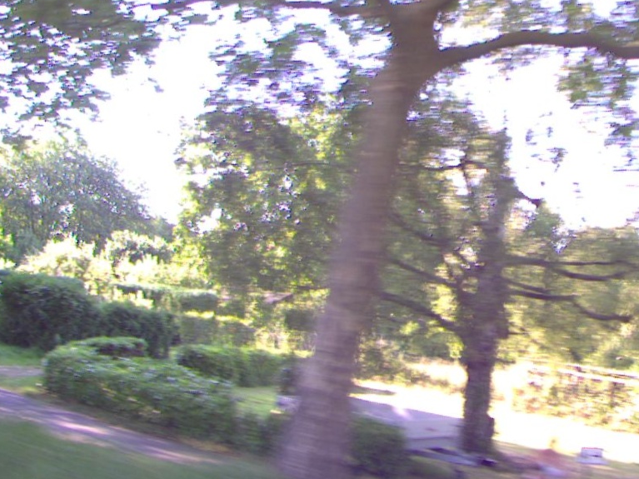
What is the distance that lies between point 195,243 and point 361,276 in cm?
1129

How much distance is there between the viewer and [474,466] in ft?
45.4

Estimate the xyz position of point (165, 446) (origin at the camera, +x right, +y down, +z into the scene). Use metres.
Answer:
(-2.64, 3.47, 14.67)

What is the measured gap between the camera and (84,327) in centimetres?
2946

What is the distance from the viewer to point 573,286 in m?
16.7

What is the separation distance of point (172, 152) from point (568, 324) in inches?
345

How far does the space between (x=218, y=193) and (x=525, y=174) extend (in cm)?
660

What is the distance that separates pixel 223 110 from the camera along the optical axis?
43.7ft

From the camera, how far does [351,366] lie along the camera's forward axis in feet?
23.5

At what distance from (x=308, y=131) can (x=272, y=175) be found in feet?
4.21

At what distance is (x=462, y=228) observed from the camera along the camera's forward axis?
16.1 meters

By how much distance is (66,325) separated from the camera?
29021 millimetres

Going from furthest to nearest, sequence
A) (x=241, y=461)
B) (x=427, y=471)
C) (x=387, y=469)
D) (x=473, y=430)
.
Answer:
(x=473, y=430) > (x=427, y=471) > (x=241, y=461) > (x=387, y=469)

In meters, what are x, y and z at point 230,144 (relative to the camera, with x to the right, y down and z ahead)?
(-1.38, -1.46, 14.12)

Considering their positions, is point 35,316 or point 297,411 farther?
point 35,316

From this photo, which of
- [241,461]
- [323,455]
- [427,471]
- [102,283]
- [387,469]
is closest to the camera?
[323,455]

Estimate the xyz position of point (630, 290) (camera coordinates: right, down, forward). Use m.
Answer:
(7.35, 1.11, 18.65)

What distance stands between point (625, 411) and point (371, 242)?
20.6 m

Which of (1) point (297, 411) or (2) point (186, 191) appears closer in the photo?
(1) point (297, 411)

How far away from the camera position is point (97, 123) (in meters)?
20.7

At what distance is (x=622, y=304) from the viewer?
17.7 meters

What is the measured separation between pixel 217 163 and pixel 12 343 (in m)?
17.7

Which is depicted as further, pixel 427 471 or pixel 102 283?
pixel 102 283
